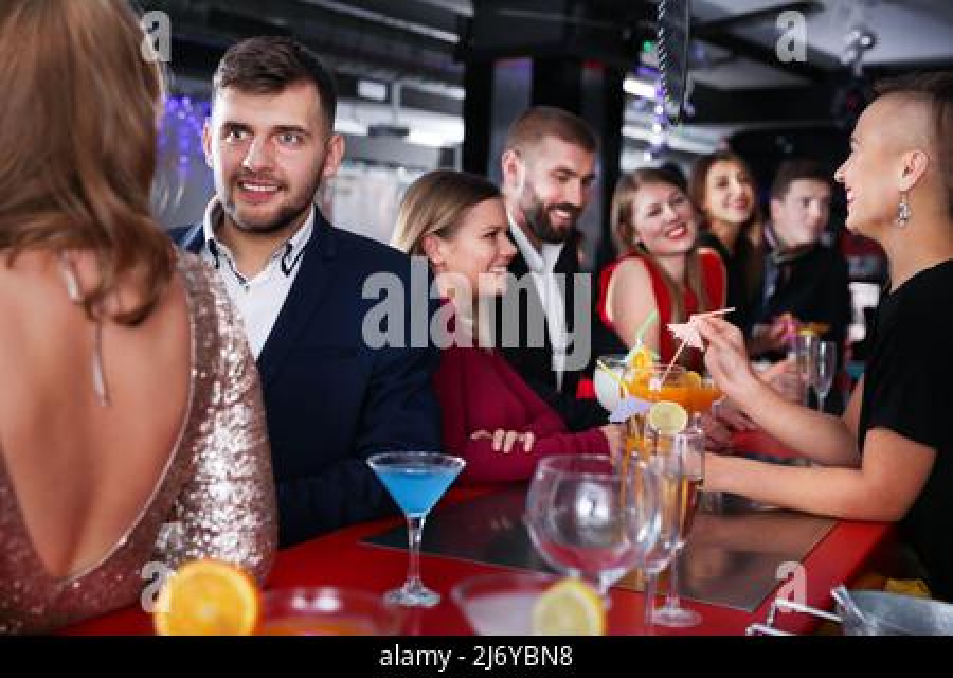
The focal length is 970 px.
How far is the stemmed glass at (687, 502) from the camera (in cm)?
137.9
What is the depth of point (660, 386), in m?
2.25
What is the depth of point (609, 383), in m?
2.59
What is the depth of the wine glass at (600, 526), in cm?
117.0
